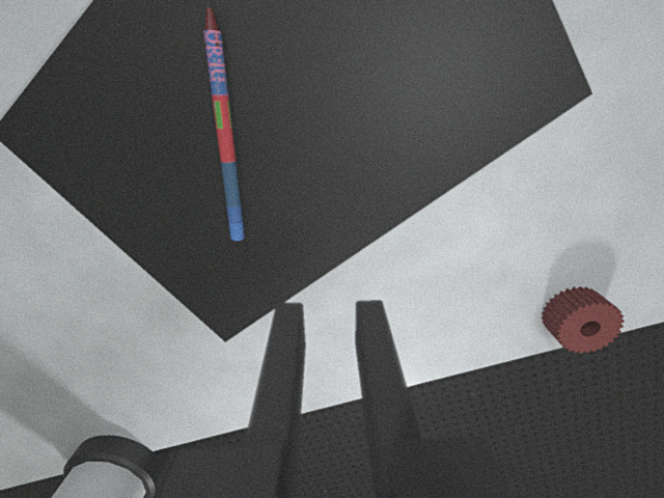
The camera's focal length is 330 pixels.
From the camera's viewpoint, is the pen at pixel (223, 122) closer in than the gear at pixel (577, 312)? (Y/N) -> Y
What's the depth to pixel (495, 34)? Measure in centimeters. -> 18.0 centimeters
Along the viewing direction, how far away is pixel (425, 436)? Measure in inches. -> 51.0 inches
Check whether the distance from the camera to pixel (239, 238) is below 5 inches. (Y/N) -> N
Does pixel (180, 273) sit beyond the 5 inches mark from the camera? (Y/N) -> Y
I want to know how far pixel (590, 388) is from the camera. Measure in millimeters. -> 1166 millimeters
